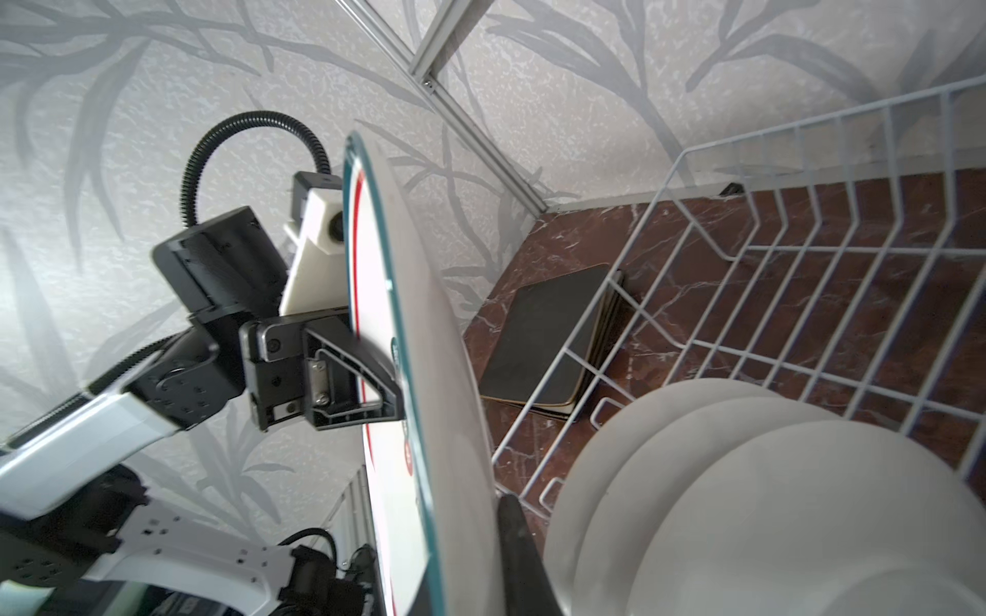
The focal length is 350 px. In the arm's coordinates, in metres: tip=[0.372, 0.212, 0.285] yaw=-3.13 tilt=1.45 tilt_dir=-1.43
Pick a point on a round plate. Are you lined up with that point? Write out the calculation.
Round plate: pixel (830, 503)
Where the gripper would land if lowered straight down: (652, 596)
Error right in the image ≈ 0.069 m
Error up in the image ≈ 0.019 m
Image right, in the arm's axes = (cos(yaw), sin(yaw)) = (cos(-3.13), sin(-3.13)) = (-1.000, -0.012)
Image up, in the arm's axes = (-sin(yaw), cos(yaw)) = (0.012, -1.000)
Move = error right * image right + error up * image up = 0.069 * (-1.000, -0.012) + 0.019 * (0.012, -1.000) = (-0.069, -0.020) m
Target = tip + move = (0.372, 0.212) + (-0.069, -0.020) = (0.303, 0.192) m
Length of the move = sqrt((-0.069)^2 + (-0.020)^2) = 0.072 m
Lined up (within 0.02 m)? 0.072 >= 0.02, so no
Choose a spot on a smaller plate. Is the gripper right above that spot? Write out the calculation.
Smaller plate: pixel (686, 447)
Where the gripper would land if lowered straight down: (652, 596)
Error right in the image ≈ 0.035 m
Error up in the image ≈ 0.048 m
Image right, in the arm's axes = (cos(yaw), sin(yaw)) = (cos(-3.13), sin(-3.13)) = (-1.000, -0.012)
Image up, in the arm's axes = (-sin(yaw), cos(yaw)) = (0.012, -1.000)
Move = error right * image right + error up * image up = 0.035 * (-1.000, -0.012) + 0.048 * (0.012, -1.000) = (-0.034, -0.048) m
Target = tip + move = (0.372, 0.212) + (-0.034, -0.048) = (0.338, 0.164) m
Length of the move = sqrt((-0.034)^2 + (-0.048)^2) = 0.059 m
Lined up (within 0.02 m)? 0.059 >= 0.02, so no
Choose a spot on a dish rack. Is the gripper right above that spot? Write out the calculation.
Dish rack: pixel (806, 285)
Where the gripper would land if lowered straight down: (652, 596)
Error right in the image ≈ 0.162 m
Error up in the image ≈ 0.223 m
Image right, in the arm's axes = (cos(yaw), sin(yaw)) = (cos(-3.13), sin(-3.13)) = (-1.000, -0.012)
Image up, in the arm's axes = (-sin(yaw), cos(yaw)) = (0.012, -1.000)
Move = error right * image right + error up * image up = 0.162 * (-1.000, -0.012) + 0.223 * (0.012, -1.000) = (-0.159, -0.225) m
Target = tip + move = (0.372, 0.212) + (-0.159, -0.225) = (0.213, -0.013) m
Length of the move = sqrt((-0.159)^2 + (-0.225)^2) = 0.276 m
Lined up (within 0.02 m)? 0.276 >= 0.02, so no
